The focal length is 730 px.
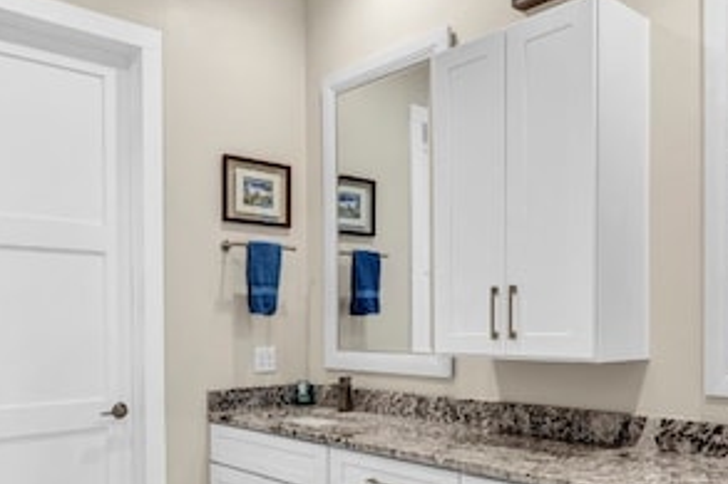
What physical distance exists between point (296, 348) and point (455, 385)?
904 mm

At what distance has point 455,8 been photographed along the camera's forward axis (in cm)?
295

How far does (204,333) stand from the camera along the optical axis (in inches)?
122

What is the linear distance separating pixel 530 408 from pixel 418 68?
143 cm

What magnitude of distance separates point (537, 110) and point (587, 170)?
0.26m

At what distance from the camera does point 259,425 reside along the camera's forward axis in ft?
9.09

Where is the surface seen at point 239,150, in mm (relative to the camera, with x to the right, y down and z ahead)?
(-553, -391, 3321)

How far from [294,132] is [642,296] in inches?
73.6

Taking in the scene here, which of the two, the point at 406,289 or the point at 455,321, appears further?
the point at 406,289

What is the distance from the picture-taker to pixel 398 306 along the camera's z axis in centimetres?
307

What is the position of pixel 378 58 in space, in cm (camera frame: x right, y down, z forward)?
(6, -75, 320)

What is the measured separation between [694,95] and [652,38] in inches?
9.2

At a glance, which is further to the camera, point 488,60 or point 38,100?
point 38,100

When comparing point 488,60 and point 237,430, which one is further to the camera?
point 237,430

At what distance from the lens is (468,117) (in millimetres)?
2466

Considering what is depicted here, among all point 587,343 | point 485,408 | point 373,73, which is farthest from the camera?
point 373,73

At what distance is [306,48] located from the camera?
3.63 meters

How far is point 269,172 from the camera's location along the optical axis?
3387mm

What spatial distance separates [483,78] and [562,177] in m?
0.45

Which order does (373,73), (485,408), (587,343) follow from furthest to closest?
(373,73)
(485,408)
(587,343)

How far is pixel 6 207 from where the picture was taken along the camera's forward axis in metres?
2.71

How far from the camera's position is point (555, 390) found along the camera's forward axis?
8.13 ft

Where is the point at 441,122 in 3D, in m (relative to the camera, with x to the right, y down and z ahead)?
(0.26, -0.39, 2.55)
